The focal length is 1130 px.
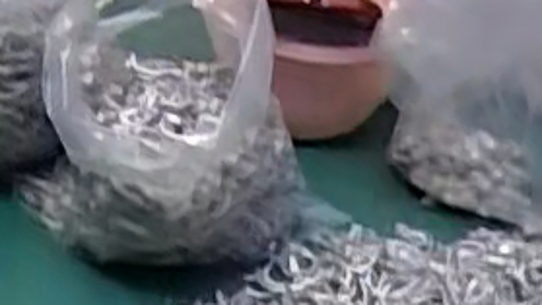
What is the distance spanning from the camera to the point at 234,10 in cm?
60.8

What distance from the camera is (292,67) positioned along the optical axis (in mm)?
701

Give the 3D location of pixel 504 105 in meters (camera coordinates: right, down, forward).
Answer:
(0.161, -0.032, 0.786)

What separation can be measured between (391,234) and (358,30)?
0.408ft

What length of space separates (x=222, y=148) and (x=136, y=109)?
6.0 cm

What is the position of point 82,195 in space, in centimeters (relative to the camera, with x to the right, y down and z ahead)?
(-9.9, 2.2, 59.4)

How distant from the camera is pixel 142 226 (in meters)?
0.576

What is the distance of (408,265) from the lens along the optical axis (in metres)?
0.622

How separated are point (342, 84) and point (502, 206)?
123 millimetres

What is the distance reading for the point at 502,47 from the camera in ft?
2.286

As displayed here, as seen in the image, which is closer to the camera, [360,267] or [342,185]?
[360,267]

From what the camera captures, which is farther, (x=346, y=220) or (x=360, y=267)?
(x=346, y=220)

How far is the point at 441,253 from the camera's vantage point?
644 millimetres

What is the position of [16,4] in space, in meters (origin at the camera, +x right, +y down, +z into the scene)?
(-0.138, -0.080, 0.614)

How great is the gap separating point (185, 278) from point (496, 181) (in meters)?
0.213

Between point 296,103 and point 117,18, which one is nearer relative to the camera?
point 117,18

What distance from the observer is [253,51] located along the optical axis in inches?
23.35

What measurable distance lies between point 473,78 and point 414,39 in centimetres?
12.3

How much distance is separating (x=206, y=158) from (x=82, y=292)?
0.362 ft

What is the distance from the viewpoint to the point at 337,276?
625 millimetres

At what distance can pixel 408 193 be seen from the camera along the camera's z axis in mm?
717
